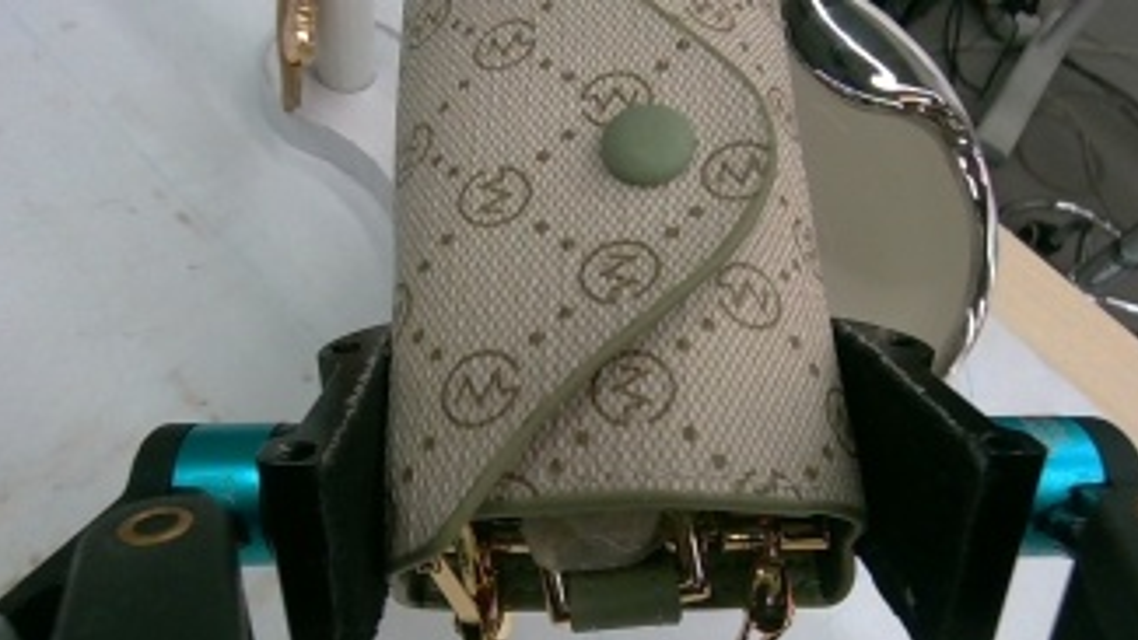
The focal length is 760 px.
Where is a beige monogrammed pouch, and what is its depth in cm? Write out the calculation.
Position in the image: (614, 382)
Edges: (399, 285), (812, 268)
Span in pixels = √((812 - 399)² + (285 - 268)²) = 413 px
Physical span ≈ 5.2 cm
Depth = focal length · physical span / span in pixels = 760 · 5.2 / 413 = 9.6 cm
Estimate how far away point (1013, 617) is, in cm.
24.1
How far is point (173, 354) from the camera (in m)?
0.22
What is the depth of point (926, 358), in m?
0.10
